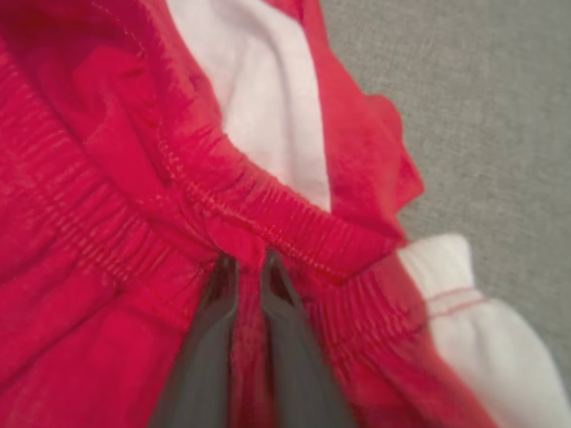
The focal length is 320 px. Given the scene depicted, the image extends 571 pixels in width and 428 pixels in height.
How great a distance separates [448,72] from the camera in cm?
11.6

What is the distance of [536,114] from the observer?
0.378ft

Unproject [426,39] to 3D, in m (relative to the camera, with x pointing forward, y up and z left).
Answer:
(0.120, 0.061, -0.049)

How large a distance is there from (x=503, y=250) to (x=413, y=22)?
85 millimetres

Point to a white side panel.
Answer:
(262, 105)

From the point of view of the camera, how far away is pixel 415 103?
0.359 feet

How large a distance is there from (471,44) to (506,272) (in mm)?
82

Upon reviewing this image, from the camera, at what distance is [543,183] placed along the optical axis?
0.107m

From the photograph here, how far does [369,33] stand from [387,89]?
23mm

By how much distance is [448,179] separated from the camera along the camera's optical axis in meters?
0.102

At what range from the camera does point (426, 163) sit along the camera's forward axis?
103mm

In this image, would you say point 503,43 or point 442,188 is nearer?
point 442,188

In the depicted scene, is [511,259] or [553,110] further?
[553,110]

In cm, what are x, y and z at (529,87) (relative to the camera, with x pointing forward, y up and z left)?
(11.9, 4.4, -8.5)

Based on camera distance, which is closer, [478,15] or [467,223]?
[467,223]

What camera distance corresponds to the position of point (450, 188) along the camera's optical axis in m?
0.101

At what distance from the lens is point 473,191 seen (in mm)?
102

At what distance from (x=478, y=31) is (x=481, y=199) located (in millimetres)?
68
